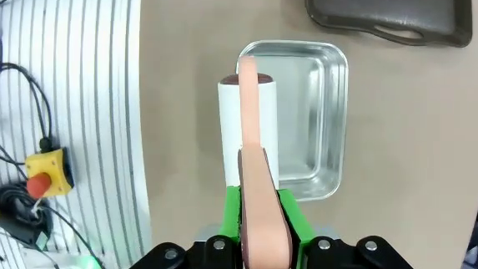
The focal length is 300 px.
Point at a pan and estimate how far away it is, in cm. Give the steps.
Position in the image: (313, 119)
Opposite edges: (288, 40), (334, 191)
Span in the image = √((334 − 288)² + (191 − 40)²) = 158 px
True span ≈ 18.5 cm
Depth = focal length × true span / span in the image = 300 × 18.5 / 158 = 35.1 cm
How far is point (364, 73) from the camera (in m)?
0.397
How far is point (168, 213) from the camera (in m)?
0.385
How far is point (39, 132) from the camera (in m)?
0.458
